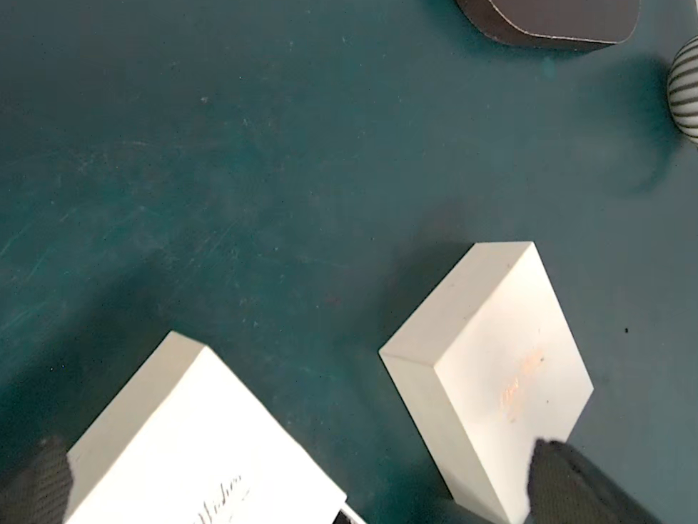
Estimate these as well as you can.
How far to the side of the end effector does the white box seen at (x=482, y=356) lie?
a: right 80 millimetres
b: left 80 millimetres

a

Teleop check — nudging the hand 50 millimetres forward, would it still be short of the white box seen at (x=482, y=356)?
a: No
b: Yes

b

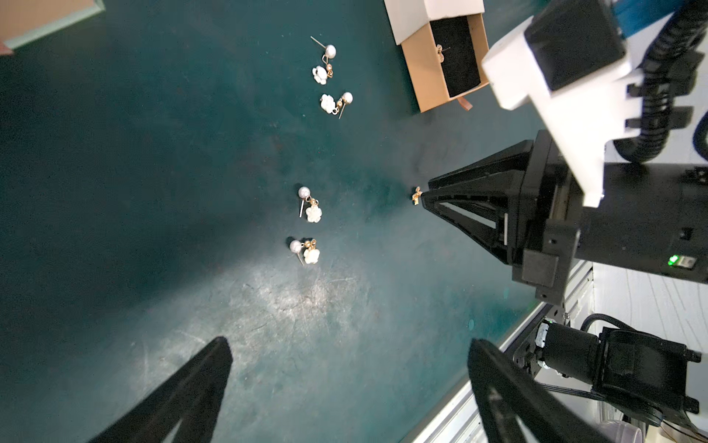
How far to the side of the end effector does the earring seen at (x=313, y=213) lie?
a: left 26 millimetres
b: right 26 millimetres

a

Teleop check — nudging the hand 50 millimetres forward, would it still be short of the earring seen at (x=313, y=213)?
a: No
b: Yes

b

